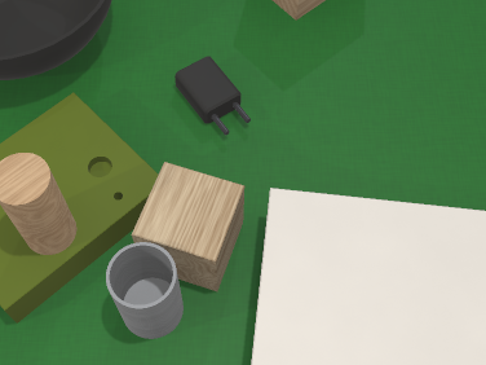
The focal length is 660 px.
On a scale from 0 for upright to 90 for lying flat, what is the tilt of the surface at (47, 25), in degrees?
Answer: Around 90 deg
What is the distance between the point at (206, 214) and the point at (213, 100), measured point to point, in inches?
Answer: Around 4.6 inches
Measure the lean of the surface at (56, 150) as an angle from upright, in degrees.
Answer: Around 90 deg
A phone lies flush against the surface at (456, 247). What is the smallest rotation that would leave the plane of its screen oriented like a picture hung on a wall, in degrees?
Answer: Around 90 deg
